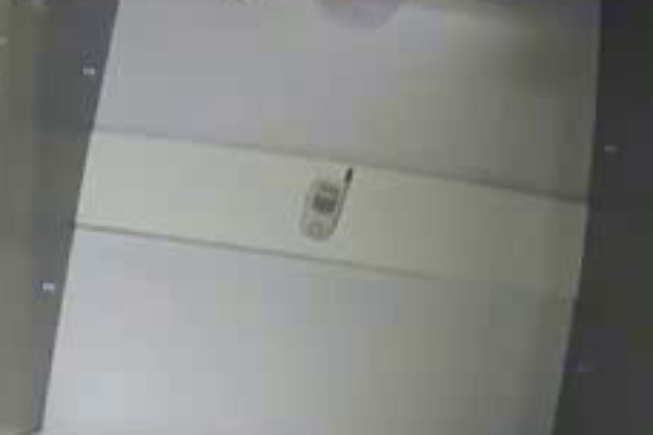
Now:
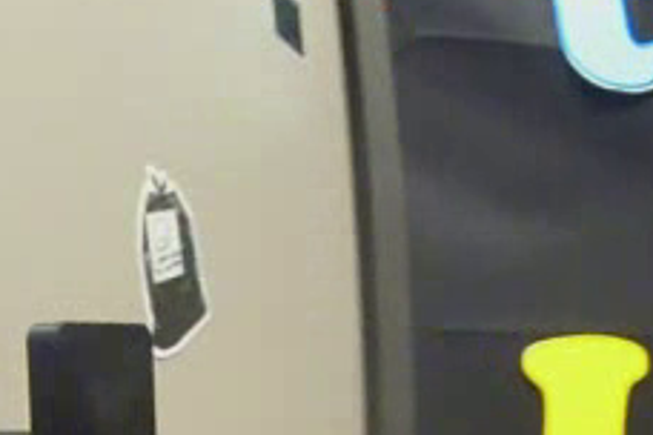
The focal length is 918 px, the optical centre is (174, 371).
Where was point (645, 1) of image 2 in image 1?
out of view
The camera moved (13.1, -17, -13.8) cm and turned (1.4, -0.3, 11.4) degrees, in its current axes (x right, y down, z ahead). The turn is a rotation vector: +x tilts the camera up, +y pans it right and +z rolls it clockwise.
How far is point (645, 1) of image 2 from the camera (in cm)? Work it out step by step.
Same point in image 1: out of view, so can't triangulate
Depth ≈ 103.2 cm
